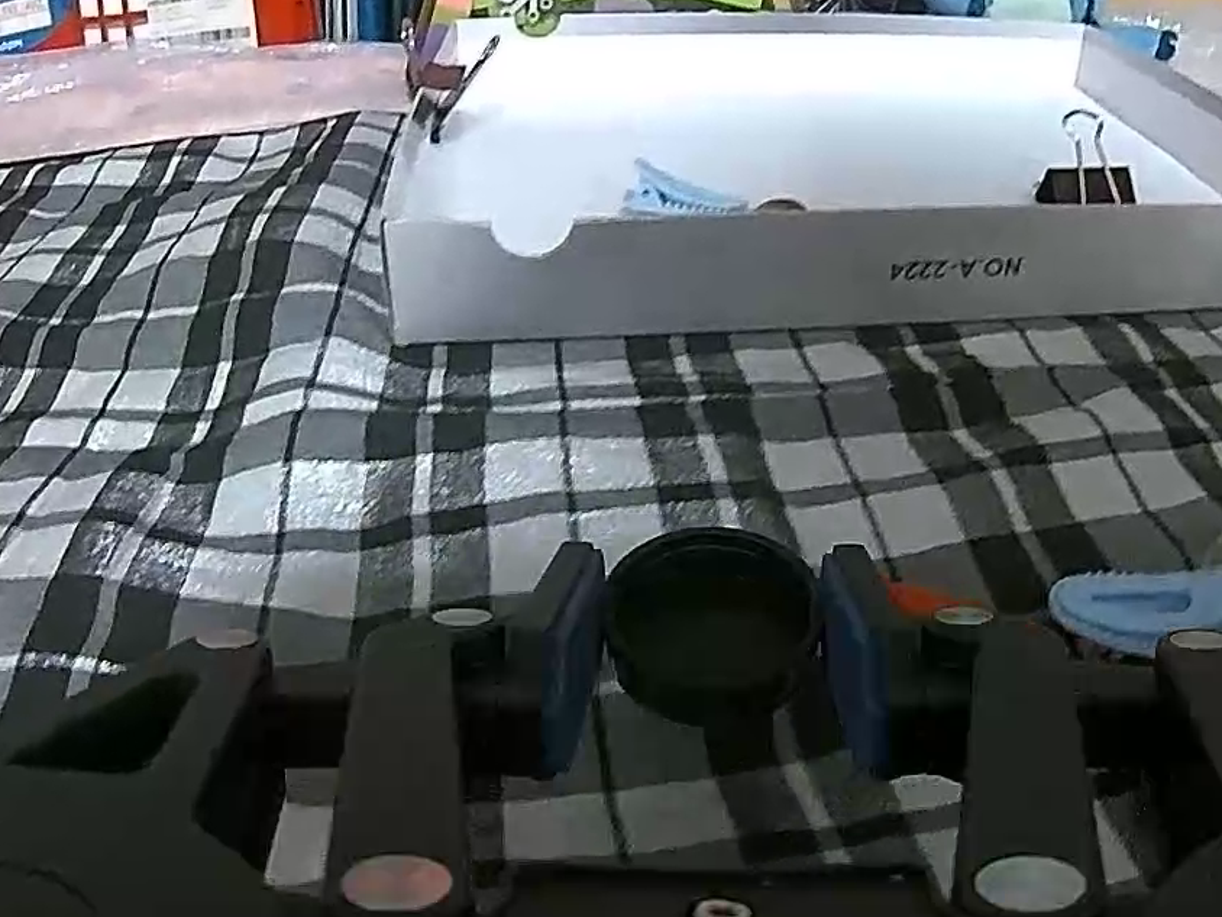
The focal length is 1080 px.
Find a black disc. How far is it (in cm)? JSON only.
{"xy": [691, 583], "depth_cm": 15.3}
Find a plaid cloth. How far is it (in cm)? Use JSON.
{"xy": [31, 425], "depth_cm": 22.9}
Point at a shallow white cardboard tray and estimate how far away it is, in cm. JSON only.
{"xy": [915, 138], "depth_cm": 41.0}
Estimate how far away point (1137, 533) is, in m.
0.215
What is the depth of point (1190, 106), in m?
0.408
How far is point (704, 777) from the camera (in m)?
0.161
